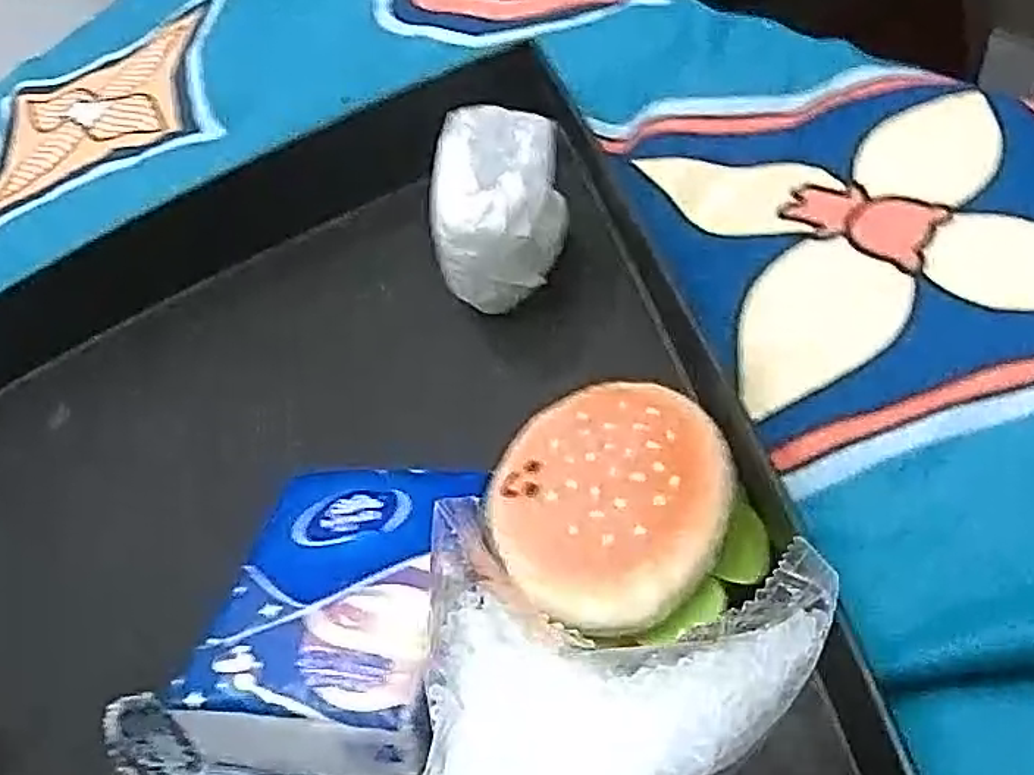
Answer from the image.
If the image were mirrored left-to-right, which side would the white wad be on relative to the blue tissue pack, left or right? Left
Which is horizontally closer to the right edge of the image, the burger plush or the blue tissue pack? The burger plush
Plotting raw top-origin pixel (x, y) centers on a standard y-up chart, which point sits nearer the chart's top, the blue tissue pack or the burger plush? The blue tissue pack
